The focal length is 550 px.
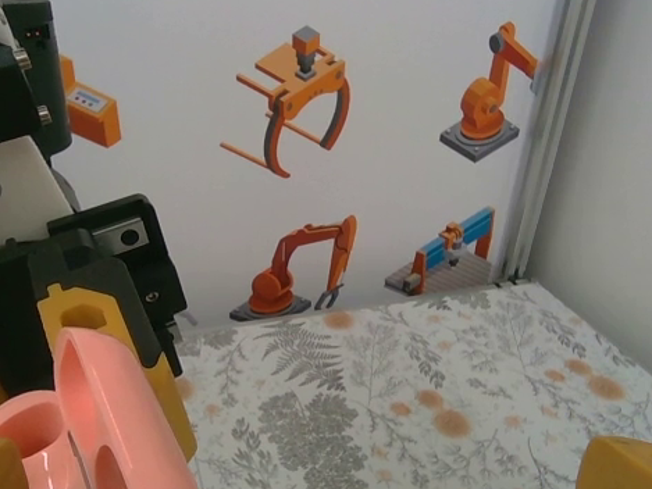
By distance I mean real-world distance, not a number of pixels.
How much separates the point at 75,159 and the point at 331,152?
0.32m

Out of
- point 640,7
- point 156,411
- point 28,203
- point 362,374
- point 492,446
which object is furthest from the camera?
point 640,7

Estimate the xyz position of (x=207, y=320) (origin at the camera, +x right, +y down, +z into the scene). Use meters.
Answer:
(-0.175, 0.112, 0.800)

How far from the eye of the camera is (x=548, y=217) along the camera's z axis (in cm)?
89.8

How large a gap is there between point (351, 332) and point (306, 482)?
0.25 metres

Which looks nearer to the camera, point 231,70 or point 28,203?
point 28,203

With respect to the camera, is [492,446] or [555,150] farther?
[555,150]

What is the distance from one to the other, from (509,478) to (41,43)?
1.718 feet

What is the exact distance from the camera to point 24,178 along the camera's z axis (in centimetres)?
16.1

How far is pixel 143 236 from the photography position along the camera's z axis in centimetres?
18.4

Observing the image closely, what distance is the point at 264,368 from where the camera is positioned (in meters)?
0.65

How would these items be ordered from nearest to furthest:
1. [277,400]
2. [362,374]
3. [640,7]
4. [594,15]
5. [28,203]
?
[28,203]
[277,400]
[362,374]
[640,7]
[594,15]

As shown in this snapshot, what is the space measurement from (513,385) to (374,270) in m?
0.28

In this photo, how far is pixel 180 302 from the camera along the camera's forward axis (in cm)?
19.4

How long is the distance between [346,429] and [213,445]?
0.14 m

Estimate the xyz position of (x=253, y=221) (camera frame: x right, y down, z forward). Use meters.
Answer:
(-0.100, -0.031, 0.751)

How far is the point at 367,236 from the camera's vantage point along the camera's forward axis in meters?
0.82

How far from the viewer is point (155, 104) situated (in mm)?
642

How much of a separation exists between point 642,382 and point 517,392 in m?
0.16

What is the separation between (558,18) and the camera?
0.74m

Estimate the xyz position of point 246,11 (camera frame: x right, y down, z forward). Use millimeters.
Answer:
(-91, -265, 629)

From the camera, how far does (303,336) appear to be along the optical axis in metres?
0.71

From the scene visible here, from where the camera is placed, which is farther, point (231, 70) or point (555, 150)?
point (555, 150)
